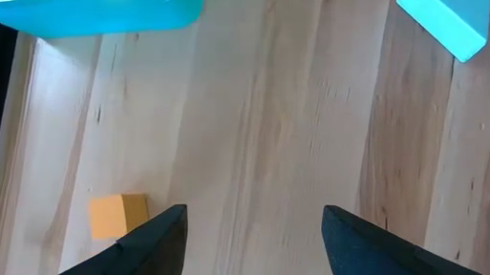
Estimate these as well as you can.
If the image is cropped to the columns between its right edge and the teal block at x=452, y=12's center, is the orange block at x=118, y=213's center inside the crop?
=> no
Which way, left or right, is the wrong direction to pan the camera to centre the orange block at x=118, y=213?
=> right
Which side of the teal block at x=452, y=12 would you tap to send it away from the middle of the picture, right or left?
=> left
